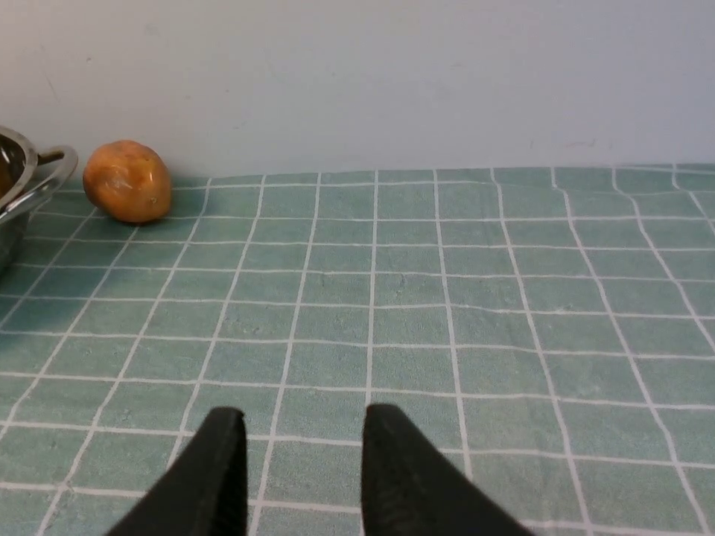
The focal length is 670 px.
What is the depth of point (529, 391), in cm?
33.0
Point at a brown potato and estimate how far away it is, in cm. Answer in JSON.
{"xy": [126, 180], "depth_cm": 50.4}
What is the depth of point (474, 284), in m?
0.414
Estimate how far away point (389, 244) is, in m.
0.465
